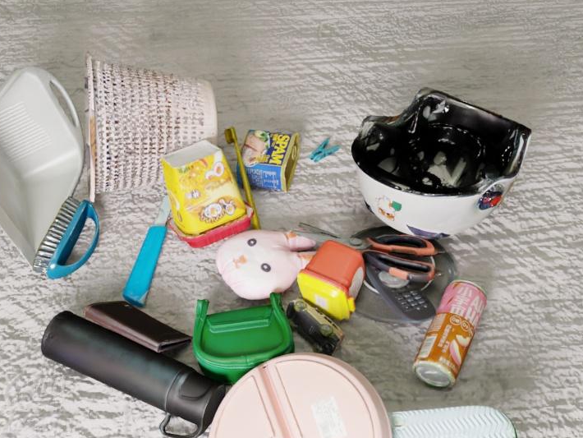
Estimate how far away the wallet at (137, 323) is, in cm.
100.7
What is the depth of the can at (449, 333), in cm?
99.0
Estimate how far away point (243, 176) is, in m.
1.147
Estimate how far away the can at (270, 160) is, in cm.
120.8
